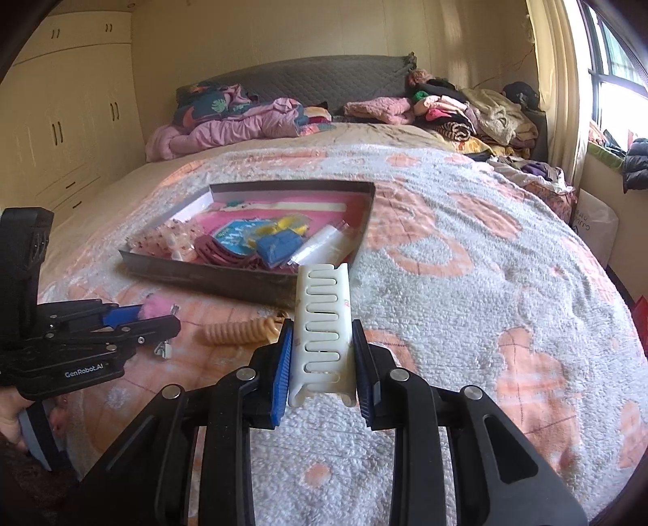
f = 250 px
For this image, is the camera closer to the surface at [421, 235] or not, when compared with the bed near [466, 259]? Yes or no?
No.
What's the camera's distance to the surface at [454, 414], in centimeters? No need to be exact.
The distance between the lens and the surface at [454, 414] is 6 centimeters.
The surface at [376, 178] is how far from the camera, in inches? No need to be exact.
In camera coordinates, the surface at [376, 178] has a depth of 18 inches.
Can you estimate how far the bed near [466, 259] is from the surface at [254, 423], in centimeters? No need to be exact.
The vector from the surface at [254, 423] to the bed near [466, 259] has a length of 26 centimeters.
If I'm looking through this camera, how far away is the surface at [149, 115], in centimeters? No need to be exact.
The distance from the camera to the surface at [149, 115] is 190 centimeters.
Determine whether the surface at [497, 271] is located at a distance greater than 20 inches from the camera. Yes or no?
No.
